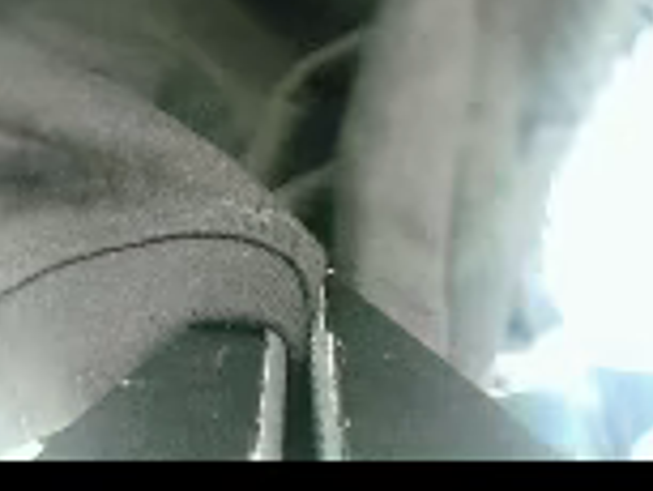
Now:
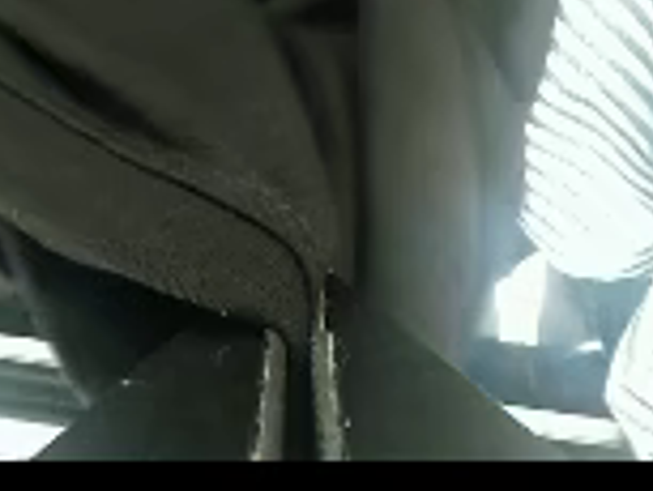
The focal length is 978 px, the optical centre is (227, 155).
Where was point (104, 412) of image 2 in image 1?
on the gripper
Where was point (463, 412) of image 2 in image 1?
on the gripper
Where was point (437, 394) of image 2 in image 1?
on the gripper
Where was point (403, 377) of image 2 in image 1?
on the gripper
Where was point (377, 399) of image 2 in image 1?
on the gripper
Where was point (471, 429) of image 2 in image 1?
on the gripper
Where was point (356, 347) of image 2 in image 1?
on the gripper
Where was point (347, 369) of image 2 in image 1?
on the gripper
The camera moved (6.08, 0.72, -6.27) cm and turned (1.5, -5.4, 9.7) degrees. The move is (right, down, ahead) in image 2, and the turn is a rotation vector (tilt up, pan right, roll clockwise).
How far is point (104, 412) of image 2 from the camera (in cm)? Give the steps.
Same point in image 1: it moves with the camera, so can't triangulate
Depth by eye ≈ 10.9 cm
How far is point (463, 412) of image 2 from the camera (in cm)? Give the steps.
Same point in image 1: it moves with the camera, so can't triangulate
Depth by eye ≈ 10.9 cm
